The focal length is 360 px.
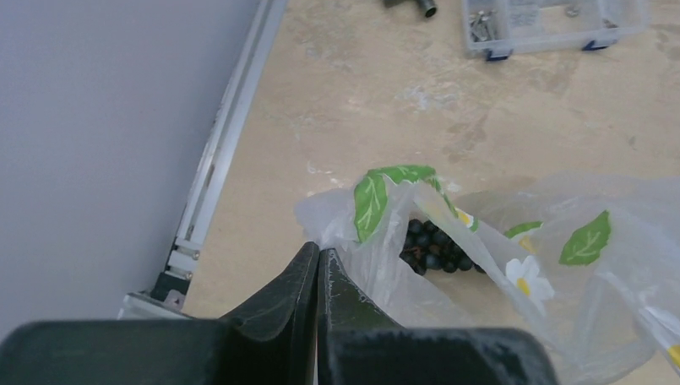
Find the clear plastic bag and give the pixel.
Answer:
(492, 319)

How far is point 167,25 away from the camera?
16.03 inches

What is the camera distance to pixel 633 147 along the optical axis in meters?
0.426

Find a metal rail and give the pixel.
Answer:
(222, 147)

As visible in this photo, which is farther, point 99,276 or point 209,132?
point 209,132

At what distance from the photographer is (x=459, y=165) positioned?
1.473 ft

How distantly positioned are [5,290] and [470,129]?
50.4 cm

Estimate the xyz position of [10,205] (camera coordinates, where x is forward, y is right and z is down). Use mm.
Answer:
(298, -273, 11)

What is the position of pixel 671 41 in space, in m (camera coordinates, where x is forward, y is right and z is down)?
(0.435, 0.403, -0.183)

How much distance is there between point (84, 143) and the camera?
349mm

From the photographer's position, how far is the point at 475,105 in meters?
0.456

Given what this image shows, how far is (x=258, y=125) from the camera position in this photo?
19.34 inches

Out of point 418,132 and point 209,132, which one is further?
point 209,132

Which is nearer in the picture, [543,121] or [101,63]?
[101,63]

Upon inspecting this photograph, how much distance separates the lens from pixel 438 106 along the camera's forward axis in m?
0.462

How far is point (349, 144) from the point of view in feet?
1.546

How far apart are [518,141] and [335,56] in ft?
0.850

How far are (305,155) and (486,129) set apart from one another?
231 millimetres

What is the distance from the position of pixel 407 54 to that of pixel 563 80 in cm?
19.6
